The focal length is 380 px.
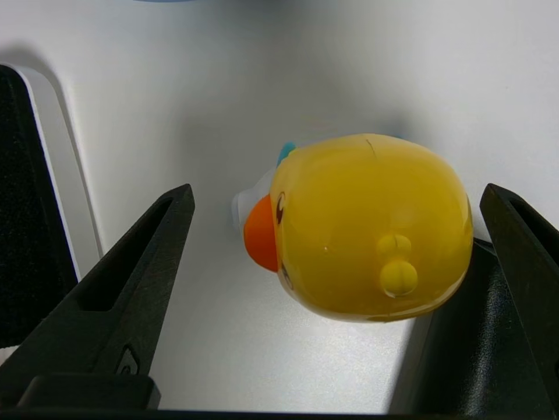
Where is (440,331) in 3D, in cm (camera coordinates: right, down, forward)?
(7.7, 5.8, 17.5)

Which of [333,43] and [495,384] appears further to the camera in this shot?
[333,43]

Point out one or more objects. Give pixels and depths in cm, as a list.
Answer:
- yellow duck [370, 228]: 7.9 cm

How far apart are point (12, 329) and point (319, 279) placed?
0.546 ft

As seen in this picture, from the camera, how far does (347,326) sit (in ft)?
0.66

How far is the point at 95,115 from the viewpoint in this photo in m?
0.20

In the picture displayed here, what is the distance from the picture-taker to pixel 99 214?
0.20 m

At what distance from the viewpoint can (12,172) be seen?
171 mm

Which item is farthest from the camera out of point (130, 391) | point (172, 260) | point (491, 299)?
point (491, 299)

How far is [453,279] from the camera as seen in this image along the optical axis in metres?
0.08

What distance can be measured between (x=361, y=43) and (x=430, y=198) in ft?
0.43

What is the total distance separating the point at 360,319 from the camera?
0.300ft

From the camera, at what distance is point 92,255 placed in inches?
7.73

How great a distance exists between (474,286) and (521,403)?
5.7 centimetres

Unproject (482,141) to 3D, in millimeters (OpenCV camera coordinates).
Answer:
(104, -35, 187)

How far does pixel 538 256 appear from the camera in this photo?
82mm

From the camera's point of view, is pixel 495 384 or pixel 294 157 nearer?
pixel 294 157

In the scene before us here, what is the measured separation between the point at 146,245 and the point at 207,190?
0.10 meters
